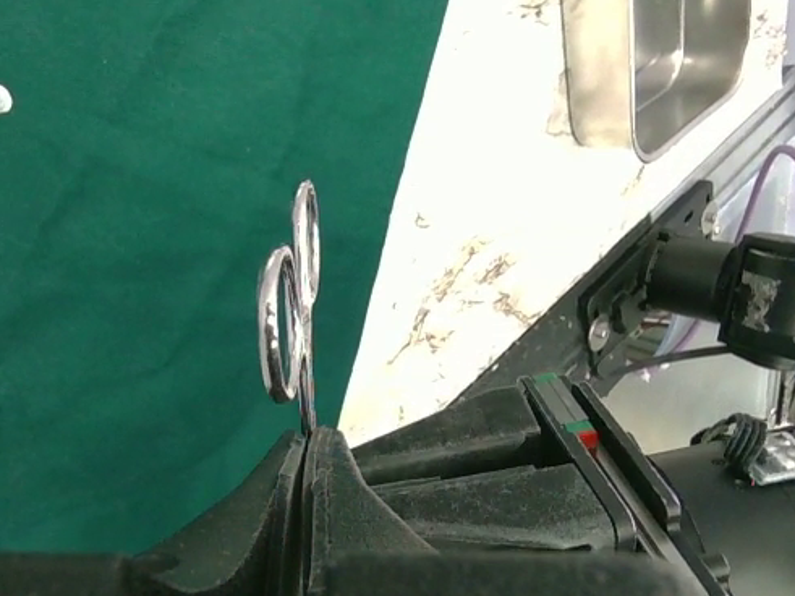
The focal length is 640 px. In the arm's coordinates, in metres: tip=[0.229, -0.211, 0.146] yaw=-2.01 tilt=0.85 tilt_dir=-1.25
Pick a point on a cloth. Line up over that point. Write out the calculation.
Cloth: at (59, 324)
Where the gripper would land: (106, 329)
Offset right in the picture ≈ -0.018 m
Offset up in the picture ≈ 0.005 m
Picture right, in the arm's axes = (cos(yaw), sin(yaw)) = (cos(-2.01), sin(-2.01)) = (-0.425, -0.905)
Picture up, in the arm's axes = (-sin(yaw), cos(yaw)) = (0.905, -0.425)
Move = offset right × picture right + offset up × picture up = -0.018 × (-0.425, -0.905) + 0.005 × (0.905, -0.425) = (0.012, 0.014) m
Target = tip + move = (0.229, -0.211) + (0.012, 0.014) = (0.241, -0.197) m
Distance to move = √(0.012² + 0.014²) = 0.018 m
Lined up before the move (within 0.02 m)? 0.018 < 0.02, so yes
